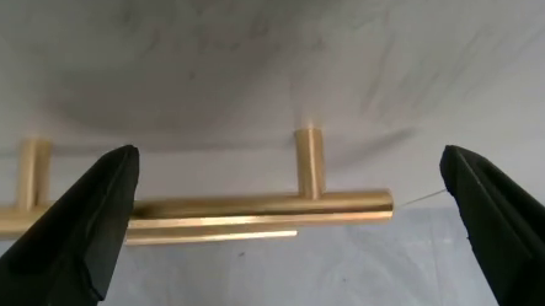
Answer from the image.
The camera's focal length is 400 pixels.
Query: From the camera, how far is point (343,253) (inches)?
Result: About 23 in.
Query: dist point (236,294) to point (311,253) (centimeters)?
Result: About 12 cm.
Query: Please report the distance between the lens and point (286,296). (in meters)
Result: About 0.55 m.
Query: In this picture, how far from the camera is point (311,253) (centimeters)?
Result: About 57 cm.
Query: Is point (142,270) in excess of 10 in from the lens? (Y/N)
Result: Y.
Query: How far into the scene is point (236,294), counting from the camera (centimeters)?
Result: About 54 cm.
